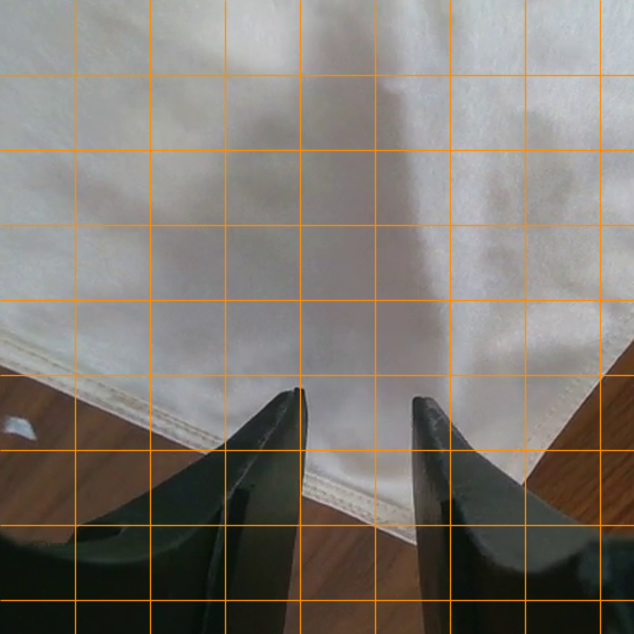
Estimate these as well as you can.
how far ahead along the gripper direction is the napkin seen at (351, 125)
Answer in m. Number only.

0.054

